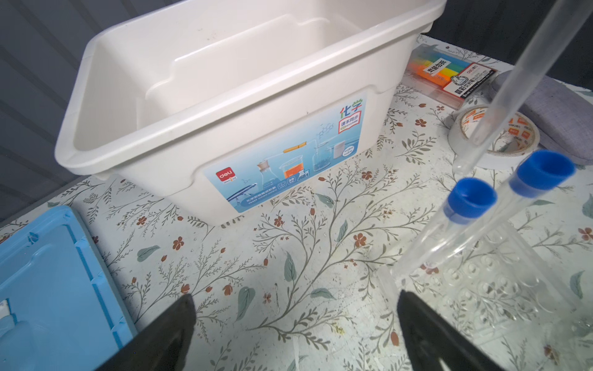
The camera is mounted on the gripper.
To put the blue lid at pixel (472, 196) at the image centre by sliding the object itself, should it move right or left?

left

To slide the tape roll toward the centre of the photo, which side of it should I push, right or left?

right

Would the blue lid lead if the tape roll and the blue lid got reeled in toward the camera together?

yes

